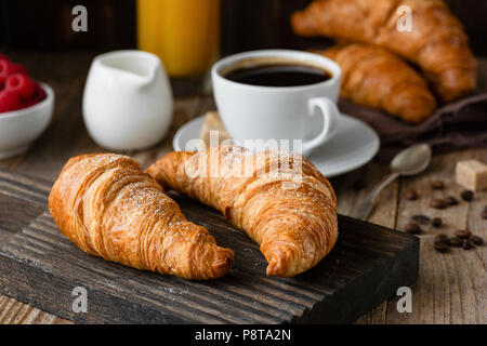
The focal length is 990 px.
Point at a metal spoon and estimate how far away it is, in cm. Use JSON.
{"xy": [397, 169], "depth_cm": 71.1}
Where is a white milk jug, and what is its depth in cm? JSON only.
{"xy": [127, 101], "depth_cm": 74.0}
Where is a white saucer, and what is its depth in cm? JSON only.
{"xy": [324, 157], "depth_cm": 70.7}
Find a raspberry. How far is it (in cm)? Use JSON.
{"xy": [20, 85], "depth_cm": 73.1}
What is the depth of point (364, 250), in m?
0.567
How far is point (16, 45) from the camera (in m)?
0.964
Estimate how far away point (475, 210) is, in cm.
66.7
